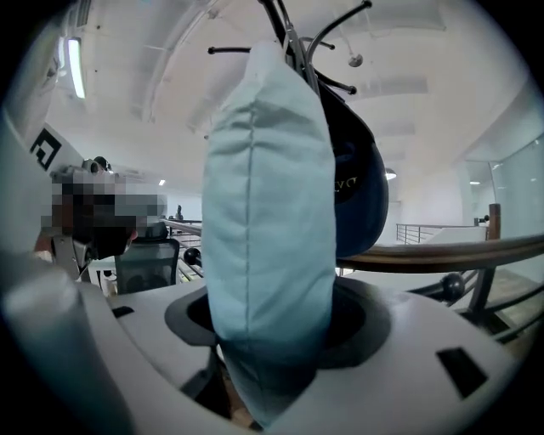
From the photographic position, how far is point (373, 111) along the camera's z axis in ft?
6.998

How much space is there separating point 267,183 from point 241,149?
0.075 feet

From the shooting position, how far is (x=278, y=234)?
6.3 centimetres

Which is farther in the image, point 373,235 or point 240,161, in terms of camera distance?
point 373,235

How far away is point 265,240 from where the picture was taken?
62 millimetres

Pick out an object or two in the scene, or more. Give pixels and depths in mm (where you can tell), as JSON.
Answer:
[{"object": "dark cap", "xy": [361, 188], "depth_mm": 133}, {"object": "pale blue folded umbrella", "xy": [268, 222], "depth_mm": 63}, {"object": "black coat stand", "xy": [293, 43]}]

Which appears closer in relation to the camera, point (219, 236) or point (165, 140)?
point (219, 236)

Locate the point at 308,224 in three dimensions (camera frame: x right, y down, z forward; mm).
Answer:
(19, 5, 68)

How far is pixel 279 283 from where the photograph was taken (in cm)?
6.2

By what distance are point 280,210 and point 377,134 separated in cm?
464.0

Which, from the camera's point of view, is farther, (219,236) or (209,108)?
(209,108)

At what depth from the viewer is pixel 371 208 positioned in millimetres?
124

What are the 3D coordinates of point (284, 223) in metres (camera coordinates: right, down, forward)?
(0.006, 0.005, 0.064)

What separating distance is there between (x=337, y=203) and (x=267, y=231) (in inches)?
4.64

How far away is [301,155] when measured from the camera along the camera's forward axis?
68 millimetres

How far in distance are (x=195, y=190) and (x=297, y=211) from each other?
6687 millimetres

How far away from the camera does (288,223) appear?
0.065m

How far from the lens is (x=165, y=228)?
86.2 cm
